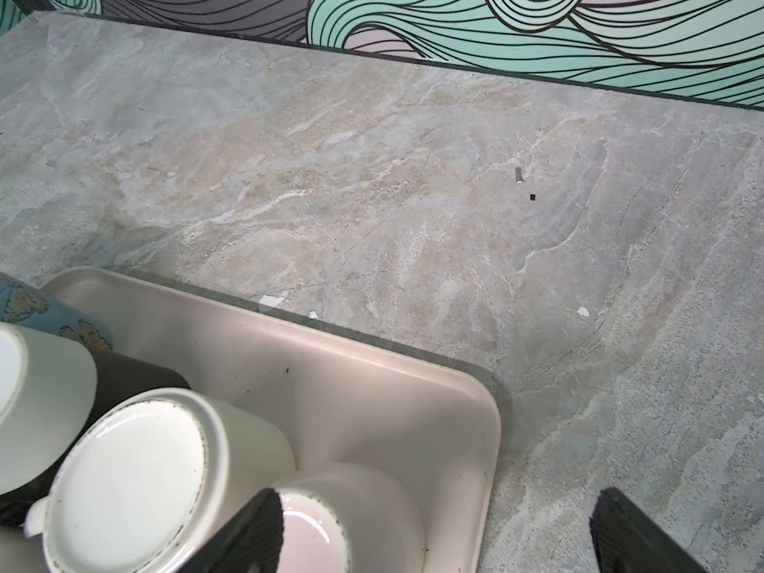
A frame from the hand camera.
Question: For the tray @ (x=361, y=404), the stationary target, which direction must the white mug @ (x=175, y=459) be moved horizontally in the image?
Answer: right

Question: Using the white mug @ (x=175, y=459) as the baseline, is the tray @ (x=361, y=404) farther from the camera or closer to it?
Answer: farther

